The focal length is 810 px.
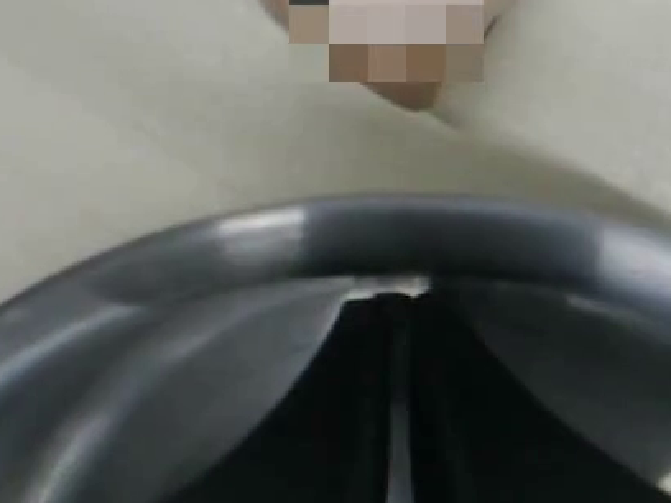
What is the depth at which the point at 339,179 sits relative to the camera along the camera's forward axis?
131 millimetres

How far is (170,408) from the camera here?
13.5 cm

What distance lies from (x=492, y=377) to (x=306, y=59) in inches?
2.45

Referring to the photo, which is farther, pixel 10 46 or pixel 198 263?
pixel 10 46

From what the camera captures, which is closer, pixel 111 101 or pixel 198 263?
pixel 198 263

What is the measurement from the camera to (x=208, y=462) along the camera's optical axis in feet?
0.45

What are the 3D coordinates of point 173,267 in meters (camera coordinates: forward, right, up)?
(0.093, -0.018, -0.002)

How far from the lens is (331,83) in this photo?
0.13 m

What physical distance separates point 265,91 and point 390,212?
2.08 inches

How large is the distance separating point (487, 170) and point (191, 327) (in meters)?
0.05

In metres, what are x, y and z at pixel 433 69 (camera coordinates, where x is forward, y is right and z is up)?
(0.098, 0.012, 0.022)

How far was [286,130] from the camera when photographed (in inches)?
5.18

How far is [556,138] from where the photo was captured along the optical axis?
124 mm

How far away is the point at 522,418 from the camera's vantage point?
0.270ft

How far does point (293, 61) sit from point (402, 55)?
0.04m

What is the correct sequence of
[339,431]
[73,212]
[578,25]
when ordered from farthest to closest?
1. [73,212]
2. [578,25]
3. [339,431]

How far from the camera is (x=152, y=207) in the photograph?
13.8 cm

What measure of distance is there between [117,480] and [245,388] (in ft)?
0.09

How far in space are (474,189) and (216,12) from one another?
0.167 feet

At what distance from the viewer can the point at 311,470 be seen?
0.239 ft

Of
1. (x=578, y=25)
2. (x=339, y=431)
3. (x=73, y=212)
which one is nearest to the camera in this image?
(x=339, y=431)

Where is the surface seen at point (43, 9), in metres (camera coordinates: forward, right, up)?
(0.135, -0.049, 0.041)
